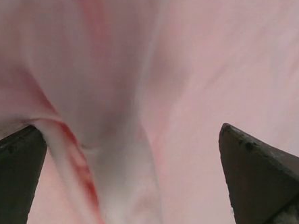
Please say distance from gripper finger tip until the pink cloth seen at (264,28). 11.2 centimetres
